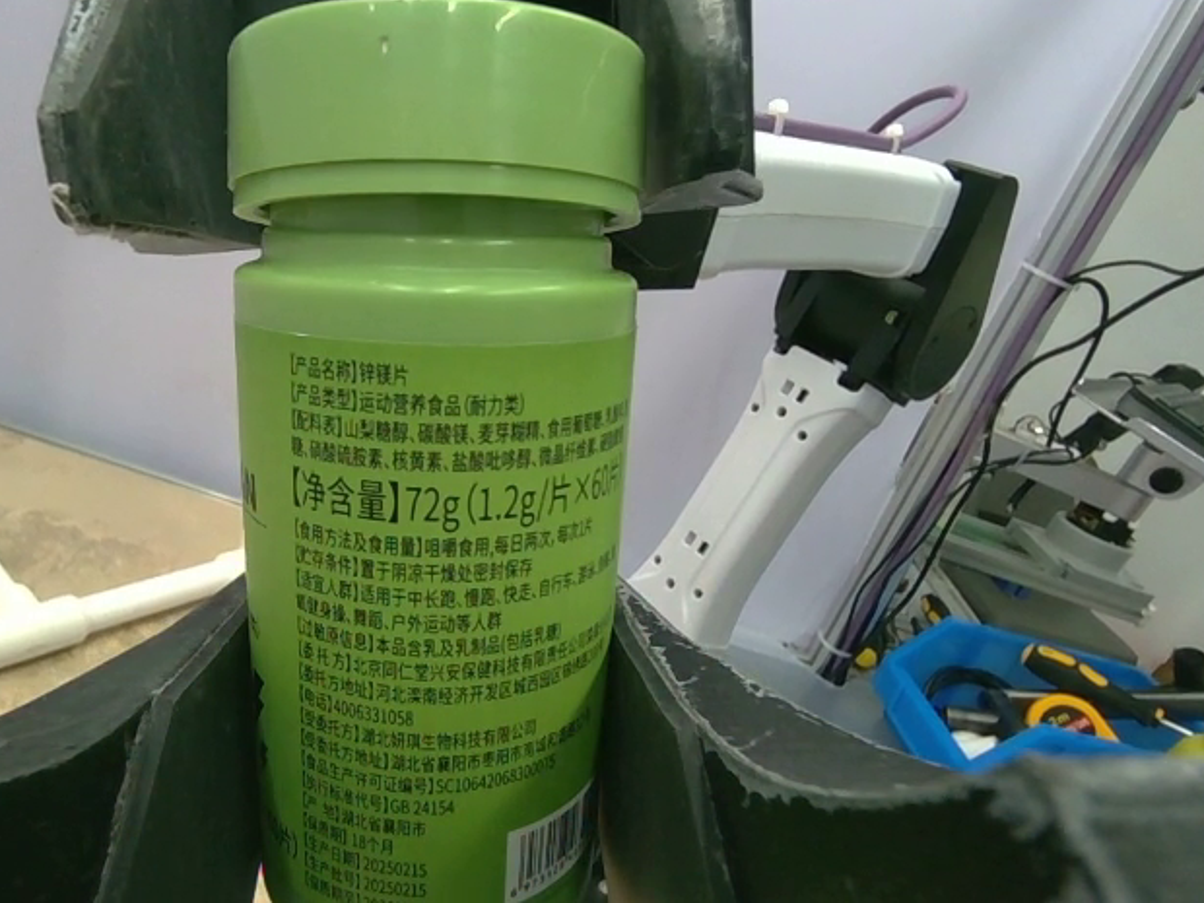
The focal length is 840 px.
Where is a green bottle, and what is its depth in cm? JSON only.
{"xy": [435, 115], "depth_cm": 7.8}
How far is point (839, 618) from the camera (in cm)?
81.9
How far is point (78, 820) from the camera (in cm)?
6.3
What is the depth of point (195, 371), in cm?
81.8
